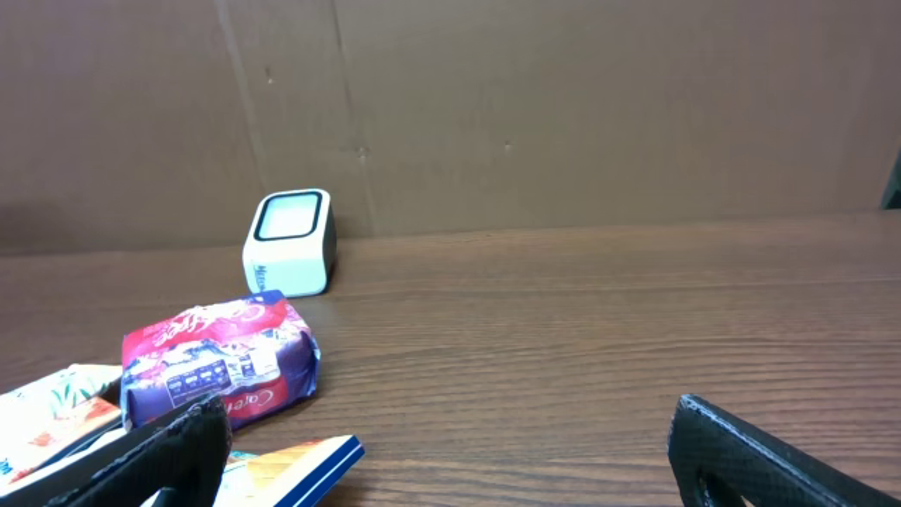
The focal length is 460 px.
Euclidean distance to the snack bag seen at 232,349 from fingertips - 28 centimetres
